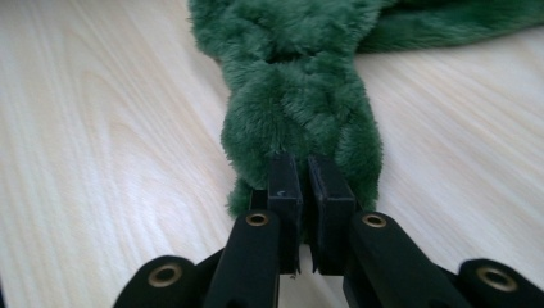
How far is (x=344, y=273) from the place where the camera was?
0.074m

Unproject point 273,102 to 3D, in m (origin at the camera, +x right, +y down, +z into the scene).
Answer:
(0.001, -0.018, 0.095)

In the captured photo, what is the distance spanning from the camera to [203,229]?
118 millimetres

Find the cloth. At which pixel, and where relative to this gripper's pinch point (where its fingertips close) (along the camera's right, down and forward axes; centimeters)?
[298, 109], offset (0.0, -2.2, -1.7)

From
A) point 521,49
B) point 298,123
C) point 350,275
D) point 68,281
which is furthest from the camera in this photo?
point 521,49

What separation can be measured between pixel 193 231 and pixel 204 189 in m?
0.019

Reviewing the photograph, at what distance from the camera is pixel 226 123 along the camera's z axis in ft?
0.313

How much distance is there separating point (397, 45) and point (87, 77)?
0.169m

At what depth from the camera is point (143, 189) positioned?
127mm

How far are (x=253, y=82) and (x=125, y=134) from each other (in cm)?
8.1

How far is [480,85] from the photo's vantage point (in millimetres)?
131

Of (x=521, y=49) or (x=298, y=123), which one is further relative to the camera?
(x=521, y=49)

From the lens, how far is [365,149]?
0.092 m

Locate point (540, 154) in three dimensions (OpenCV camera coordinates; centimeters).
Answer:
(11.3, 0.0, 11.6)

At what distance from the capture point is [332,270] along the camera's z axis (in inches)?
2.91

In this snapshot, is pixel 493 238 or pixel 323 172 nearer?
pixel 323 172

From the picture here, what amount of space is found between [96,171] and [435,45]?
0.179m

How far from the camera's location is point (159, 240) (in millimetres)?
118
